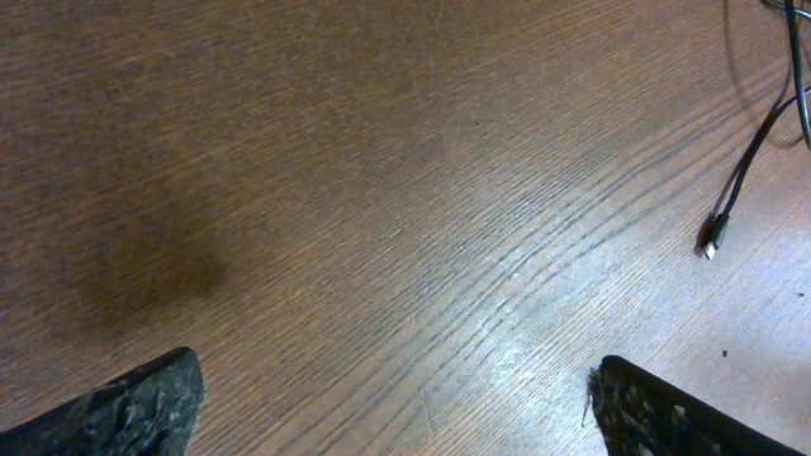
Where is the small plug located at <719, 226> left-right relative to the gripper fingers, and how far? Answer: Right 18.3 centimeters.
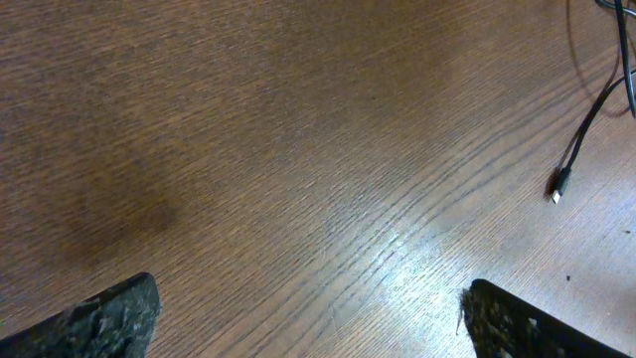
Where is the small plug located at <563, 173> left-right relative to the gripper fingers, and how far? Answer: Right 18.4 centimeters.
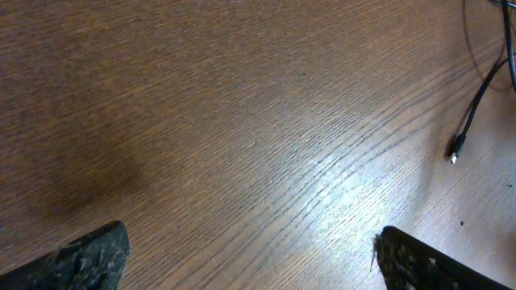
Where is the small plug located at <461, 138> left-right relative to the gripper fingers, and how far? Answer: Right 18.5 centimeters.
